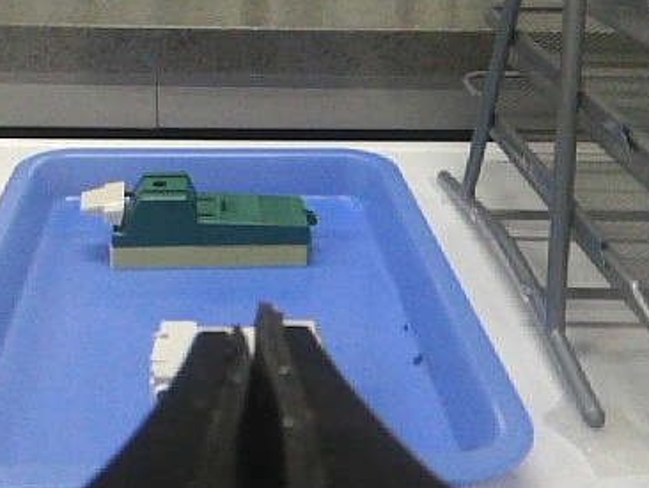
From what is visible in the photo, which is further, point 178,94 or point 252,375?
point 178,94

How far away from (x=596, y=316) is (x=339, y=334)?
0.148 metres

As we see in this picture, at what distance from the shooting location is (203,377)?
104 mm

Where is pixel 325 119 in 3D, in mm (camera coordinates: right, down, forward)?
(1, -103, 720)

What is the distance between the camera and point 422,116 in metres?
0.726

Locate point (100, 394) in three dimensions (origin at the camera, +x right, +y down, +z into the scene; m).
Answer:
(-0.106, 0.071, 0.411)

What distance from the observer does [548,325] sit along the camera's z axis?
18.08 inches

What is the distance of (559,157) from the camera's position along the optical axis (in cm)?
43.7

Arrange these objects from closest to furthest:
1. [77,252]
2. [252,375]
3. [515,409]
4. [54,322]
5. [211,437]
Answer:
[211,437], [252,375], [515,409], [54,322], [77,252]

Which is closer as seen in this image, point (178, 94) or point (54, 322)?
point (54, 322)

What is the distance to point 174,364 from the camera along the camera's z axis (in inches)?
14.86

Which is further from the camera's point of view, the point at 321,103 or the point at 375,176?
the point at 321,103

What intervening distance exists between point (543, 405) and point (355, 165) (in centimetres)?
23.8

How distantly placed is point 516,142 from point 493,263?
78 millimetres

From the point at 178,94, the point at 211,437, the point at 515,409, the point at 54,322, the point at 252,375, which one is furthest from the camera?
the point at 178,94

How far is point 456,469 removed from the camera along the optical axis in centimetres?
34.7

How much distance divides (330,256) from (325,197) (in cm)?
8.4

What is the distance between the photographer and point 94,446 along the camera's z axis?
0.381 m

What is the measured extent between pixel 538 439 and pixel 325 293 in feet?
0.473

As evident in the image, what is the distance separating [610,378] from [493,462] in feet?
0.438

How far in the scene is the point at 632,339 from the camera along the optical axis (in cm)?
49.0

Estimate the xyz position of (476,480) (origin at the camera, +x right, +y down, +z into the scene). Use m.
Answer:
(0.057, 0.089, 0.343)

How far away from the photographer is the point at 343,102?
713 mm
